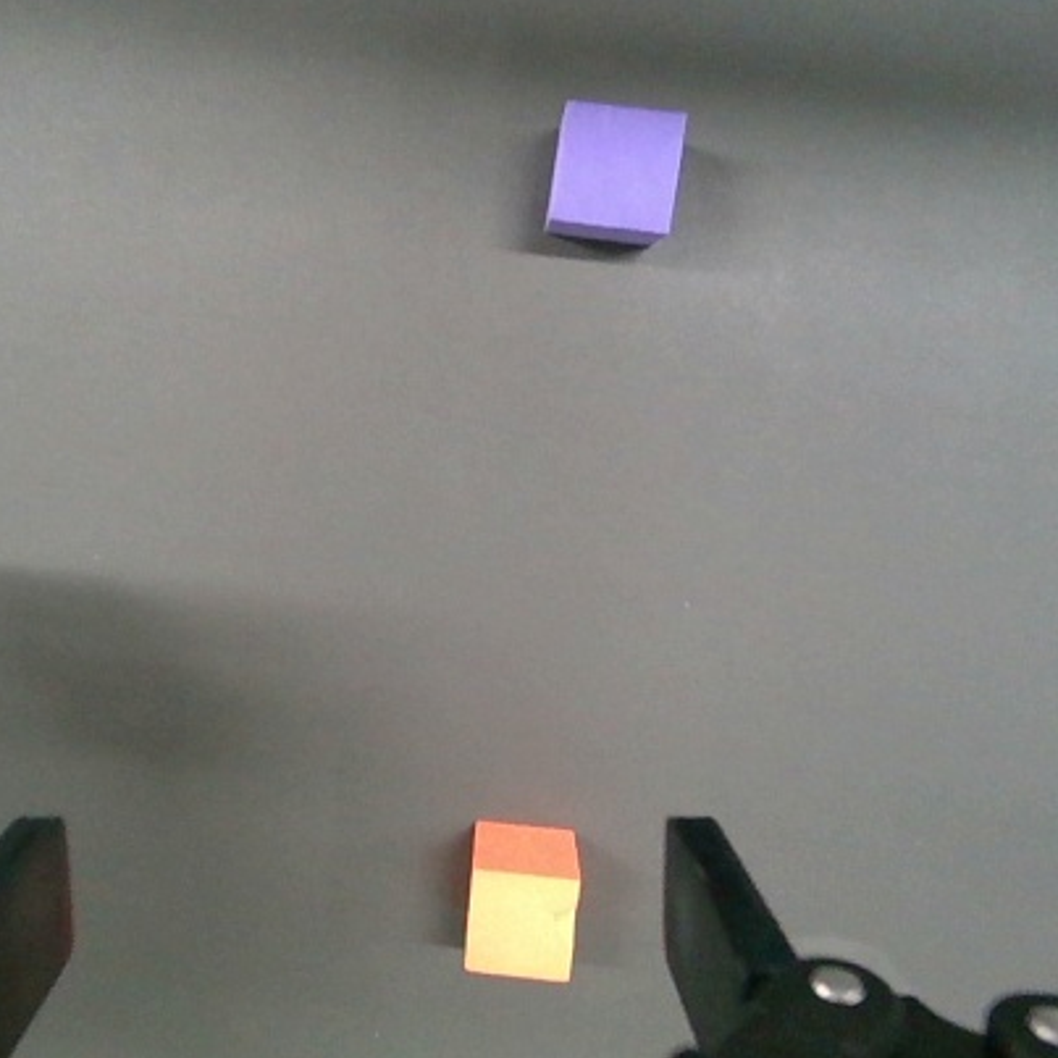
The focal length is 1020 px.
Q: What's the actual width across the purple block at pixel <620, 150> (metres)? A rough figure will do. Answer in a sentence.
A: In reality, the purple block at pixel <620, 150> is 0.06 metres wide.
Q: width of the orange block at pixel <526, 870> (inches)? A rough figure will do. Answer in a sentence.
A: The real-world width of the orange block at pixel <526, 870> is close to 2 inches.
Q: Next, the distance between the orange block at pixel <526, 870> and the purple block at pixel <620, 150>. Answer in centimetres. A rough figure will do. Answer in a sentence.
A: Going straight from the orange block at pixel <526, 870> to the purple block at pixel <620, 150> covers 39 centimetres.
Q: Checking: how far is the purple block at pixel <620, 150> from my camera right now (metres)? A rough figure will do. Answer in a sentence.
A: The purple block at pixel <620, 150> is at a depth of 0.51 metres.
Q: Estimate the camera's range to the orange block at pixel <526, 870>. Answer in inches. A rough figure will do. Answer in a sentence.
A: Along the camera's viewing axis, the orange block at pixel <526, 870> is 22 inches out.
